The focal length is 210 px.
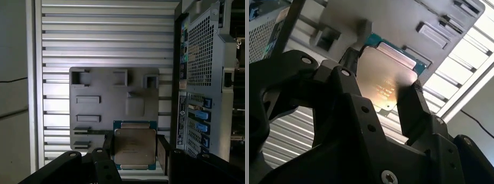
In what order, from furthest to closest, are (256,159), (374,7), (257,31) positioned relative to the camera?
(374,7) > (257,31) > (256,159)

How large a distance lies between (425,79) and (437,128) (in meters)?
0.29

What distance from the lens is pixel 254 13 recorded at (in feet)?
0.66

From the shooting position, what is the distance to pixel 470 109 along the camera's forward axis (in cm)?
147.5

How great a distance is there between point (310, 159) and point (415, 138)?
69 mm

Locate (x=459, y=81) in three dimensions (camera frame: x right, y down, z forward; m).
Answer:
(0.169, -0.021, 0.403)

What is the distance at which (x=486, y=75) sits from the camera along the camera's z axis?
394 millimetres

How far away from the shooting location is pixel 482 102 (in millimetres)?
1440

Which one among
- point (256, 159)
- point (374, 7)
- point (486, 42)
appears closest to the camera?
point (256, 159)

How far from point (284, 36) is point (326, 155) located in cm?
31.5

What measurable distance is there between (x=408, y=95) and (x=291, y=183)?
103mm

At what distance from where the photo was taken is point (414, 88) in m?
0.14

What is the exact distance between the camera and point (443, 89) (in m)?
0.41

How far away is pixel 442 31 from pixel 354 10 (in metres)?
0.15

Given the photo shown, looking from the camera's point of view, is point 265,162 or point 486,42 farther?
point 486,42

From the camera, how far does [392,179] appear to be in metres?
0.06

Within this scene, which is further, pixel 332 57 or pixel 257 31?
pixel 332 57

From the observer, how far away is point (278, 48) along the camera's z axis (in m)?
0.35

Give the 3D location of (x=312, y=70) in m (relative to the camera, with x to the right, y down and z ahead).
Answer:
(-0.029, -0.010, 0.103)

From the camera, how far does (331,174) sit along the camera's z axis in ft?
0.22

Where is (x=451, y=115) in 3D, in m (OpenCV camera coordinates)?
(0.169, 0.048, 0.443)

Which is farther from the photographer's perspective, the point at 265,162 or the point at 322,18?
the point at 322,18

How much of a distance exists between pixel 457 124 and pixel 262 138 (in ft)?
5.44
